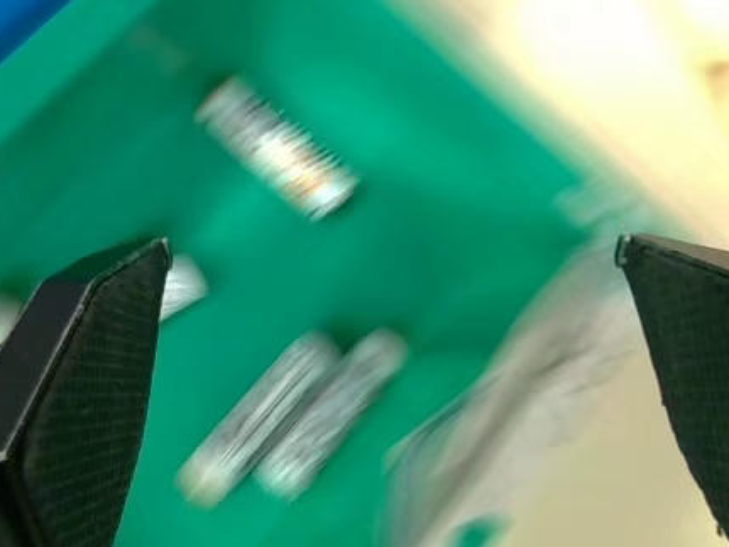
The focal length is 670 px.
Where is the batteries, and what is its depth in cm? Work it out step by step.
Position in the image: (274, 151)
Endpoints: (210, 95), (341, 205)
Apparent size = sqrt((341 - 210)**2 + (205 - 95)**2) = 171 px
Physical size ~ 5.3 cm
Distance = focal length * physical size / apparent size = 670 * 5.3 / 171 = 20.8 cm
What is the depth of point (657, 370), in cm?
9.1
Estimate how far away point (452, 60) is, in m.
0.146
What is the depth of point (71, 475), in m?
0.064
